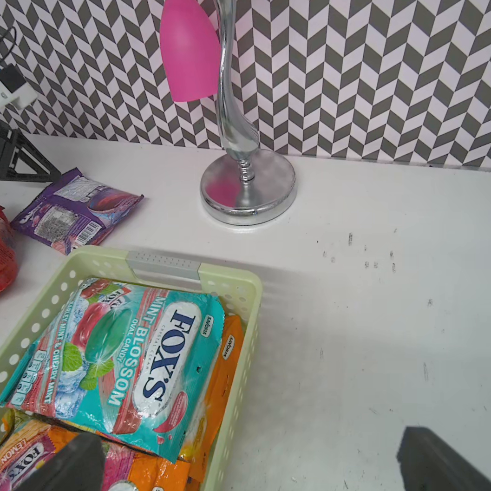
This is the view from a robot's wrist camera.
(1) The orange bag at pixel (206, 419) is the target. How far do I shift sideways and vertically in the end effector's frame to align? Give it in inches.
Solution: left: 0.9 inches, then down: 5.5 inches
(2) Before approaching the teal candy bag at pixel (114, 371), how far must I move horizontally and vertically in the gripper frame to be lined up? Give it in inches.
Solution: left: 3.9 inches, then down: 4.1 inches
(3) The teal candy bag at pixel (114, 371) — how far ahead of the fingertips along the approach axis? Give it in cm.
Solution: 13.1 centimetres
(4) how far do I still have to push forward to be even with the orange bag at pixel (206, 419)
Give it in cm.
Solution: 11.6 centimetres
